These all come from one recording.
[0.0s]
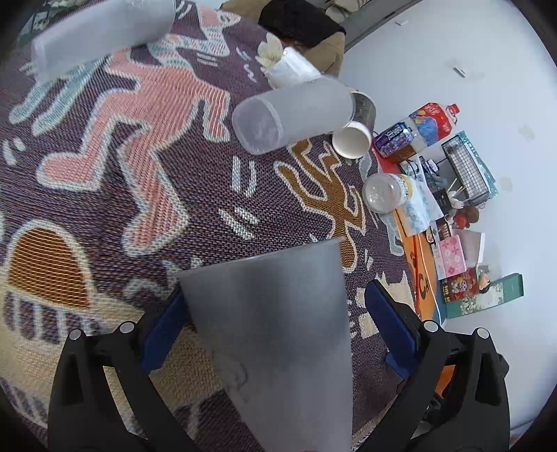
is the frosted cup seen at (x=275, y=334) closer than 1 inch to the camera no
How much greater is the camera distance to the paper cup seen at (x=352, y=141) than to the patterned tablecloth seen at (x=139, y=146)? roughly 6.9 inches
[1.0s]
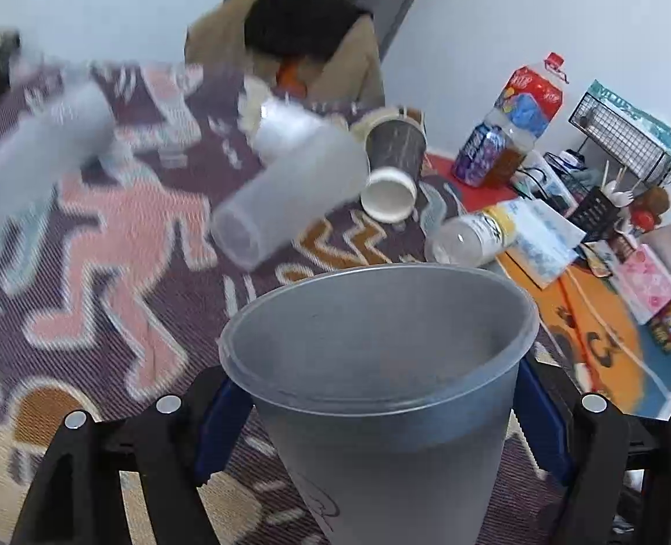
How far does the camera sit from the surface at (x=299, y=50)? roughly 32.9 inches
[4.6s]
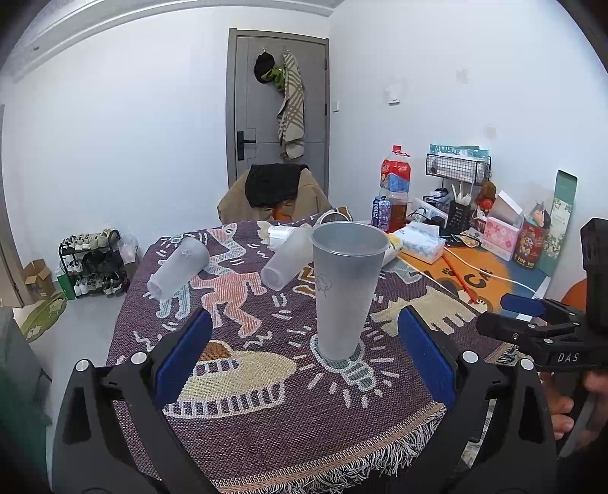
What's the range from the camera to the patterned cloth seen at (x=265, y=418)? roughly 8.7 inches
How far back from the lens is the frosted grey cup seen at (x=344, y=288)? roughly 9.4 inches
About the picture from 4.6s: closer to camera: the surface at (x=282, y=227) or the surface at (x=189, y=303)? the surface at (x=189, y=303)
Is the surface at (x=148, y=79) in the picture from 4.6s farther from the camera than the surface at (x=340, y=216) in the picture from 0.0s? yes
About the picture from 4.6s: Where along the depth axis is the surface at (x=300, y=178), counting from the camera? roughly 46.1 inches
